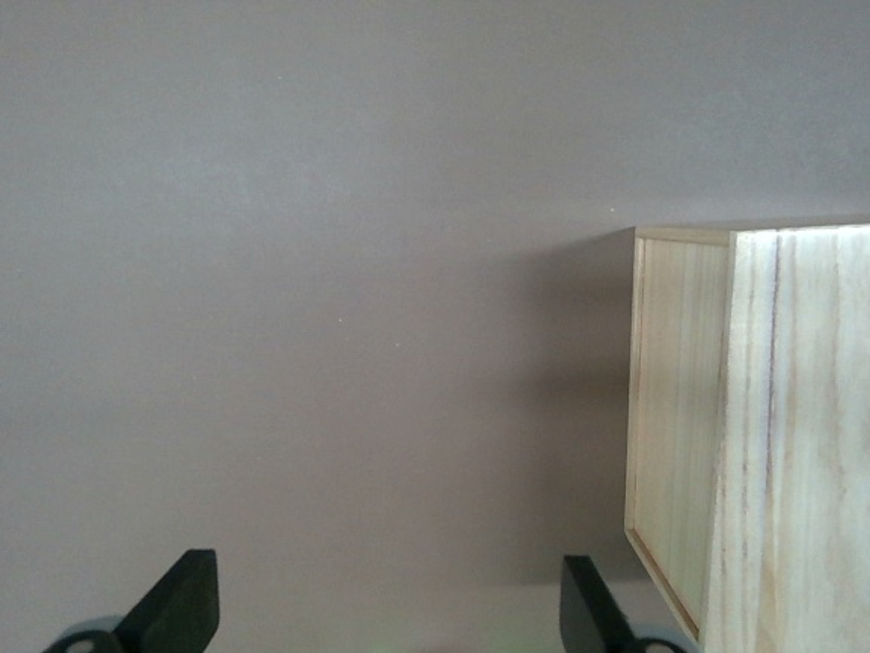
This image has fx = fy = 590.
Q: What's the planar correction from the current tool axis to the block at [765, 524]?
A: 266 mm to the right, 79 mm down.
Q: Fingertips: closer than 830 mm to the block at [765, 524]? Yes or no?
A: Yes.
